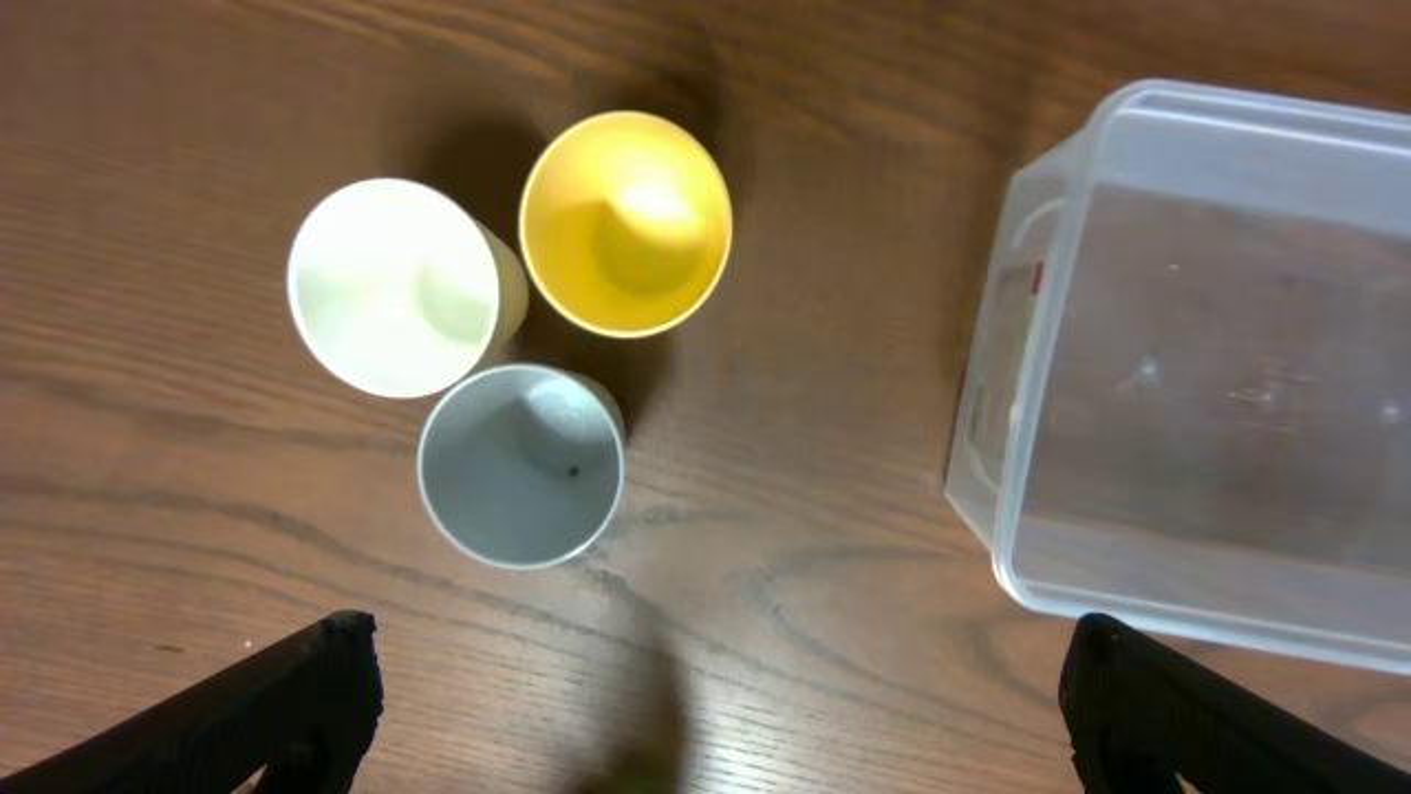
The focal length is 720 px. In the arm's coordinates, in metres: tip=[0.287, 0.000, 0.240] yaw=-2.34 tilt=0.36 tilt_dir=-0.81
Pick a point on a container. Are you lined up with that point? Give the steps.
Container: at (1178, 477)
Going straight down, the gripper lands at: (701, 417)
Gap right in the picture ≈ 0.232 m
Gap up in the picture ≈ -0.028 m
Picture right, in the arm's axes = (cos(yaw), sin(yaw)) = (cos(-2.34), sin(-2.34)) = (-0.696, -0.718)
Picture up, in the arm's axes = (-sin(yaw), cos(yaw)) = (0.718, -0.696)
Move = gap right * picture right + gap up * picture up = 0.232 * (-0.696, -0.718) + (-0.028) * (0.718, -0.696) = (-0.182, -0.147) m
New position = tip + move = (0.287, 0.000) + (-0.182, -0.147) = (0.105, -0.147) m
Distance to move = sqrt((-0.182)^2 + (-0.147)^2) = 0.234 m
Lined up (within 0.02 m)? 0.234 >= 0.02, so no
